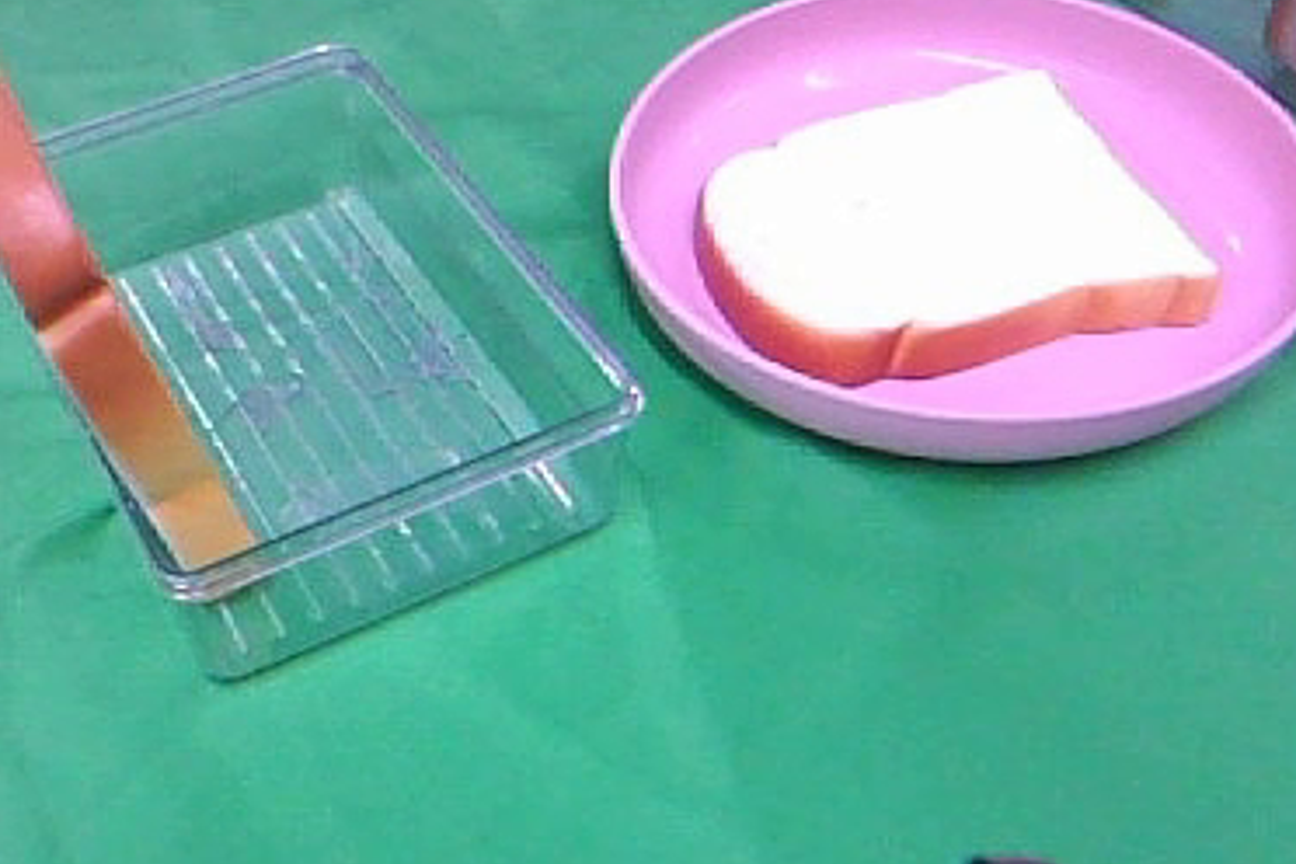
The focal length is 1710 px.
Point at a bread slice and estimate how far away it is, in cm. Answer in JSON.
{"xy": [945, 231], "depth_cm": 50.9}
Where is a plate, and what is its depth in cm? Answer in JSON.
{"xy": [1193, 127], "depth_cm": 54.7}
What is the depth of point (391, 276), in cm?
54.7
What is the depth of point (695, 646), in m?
0.445
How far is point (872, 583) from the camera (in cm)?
45.6
